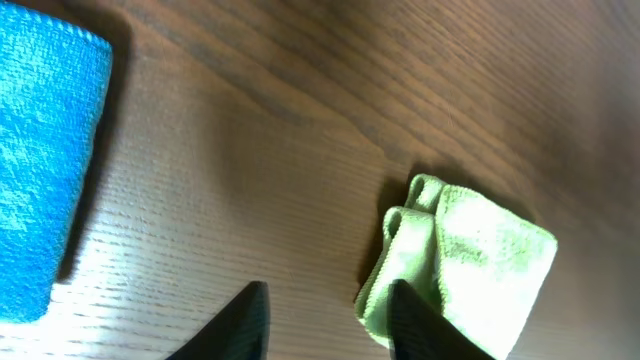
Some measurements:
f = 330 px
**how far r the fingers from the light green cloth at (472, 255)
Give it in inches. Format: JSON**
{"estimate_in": 5.8}

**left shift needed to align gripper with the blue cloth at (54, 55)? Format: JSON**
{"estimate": true}

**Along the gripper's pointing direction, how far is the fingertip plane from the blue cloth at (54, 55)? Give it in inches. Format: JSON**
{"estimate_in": 2.0}

